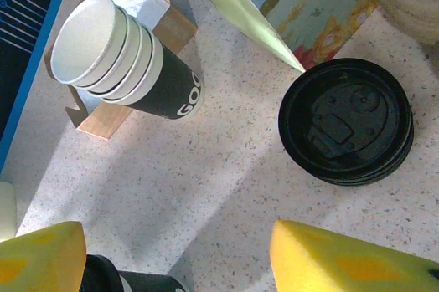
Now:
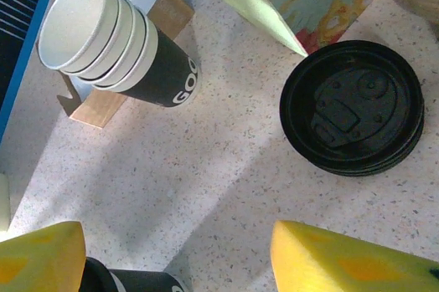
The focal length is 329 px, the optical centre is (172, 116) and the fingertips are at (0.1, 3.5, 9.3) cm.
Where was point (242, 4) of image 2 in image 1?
[243, 23]
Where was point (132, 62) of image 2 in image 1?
[140, 76]
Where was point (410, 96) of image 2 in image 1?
[399, 110]
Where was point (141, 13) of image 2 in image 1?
[147, 30]
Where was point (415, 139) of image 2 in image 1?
[406, 150]
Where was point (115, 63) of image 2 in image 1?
[123, 77]
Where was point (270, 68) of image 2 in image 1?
[269, 82]
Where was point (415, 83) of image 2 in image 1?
[404, 98]
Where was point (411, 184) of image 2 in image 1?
[403, 193]
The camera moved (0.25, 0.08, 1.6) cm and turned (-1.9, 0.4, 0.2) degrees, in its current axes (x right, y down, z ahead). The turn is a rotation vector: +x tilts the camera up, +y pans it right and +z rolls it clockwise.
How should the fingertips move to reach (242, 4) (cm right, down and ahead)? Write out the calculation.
Match in image 1: (243, 23)
Lens distortion: small
Corrected for the turn = (243, 23) rotated by (1.9, -0.4, -0.2) degrees = (241, 11)
Parallax in y = 11 - 4 = 7 px, too small to triangulate
Estimated depth: about 29.2 cm
Right of the camera = (x - centre x) * depth / focal length = (242 - 172) * 29.2 / 329 = 6.2 cm
Down from the camera = (y - centre y) * depth / focal length = (4 - 116) * 29.2 / 329 = -9.9 cm
Offset = (right, down, depth) - fingertips = (6.2, -9.9, 29.2) - (0.1, 3.5, 9.3) = (6.1, -13.4, 19.9) cm
Between the fingers? no
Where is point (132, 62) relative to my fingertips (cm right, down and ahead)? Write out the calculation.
Match in image 1: (140, 76)
Lens distortion: small
Corrected for the turn = (140, 76) rotated by (1.9, -0.4, -0.2) degrees = (137, 65)
Parallax in x = 137 - 132 = 5 px, too small to triangulate
Estimated depth: about 28.7 cm
Right of the camera = (x - centre x) * depth / focal length = (132 - 172) * 28.7 / 329 = -3.5 cm
Down from the camera = (y - centre y) * depth / focal length = (62 - 116) * 28.7 / 329 = -4.7 cm
Offset = (right, down, depth) - fingertips = (-3.5, -4.7, 28.7) - (0.1, 3.5, 9.3) = (-3.6, -8.2, 19.4) cm
Between the fingers? no
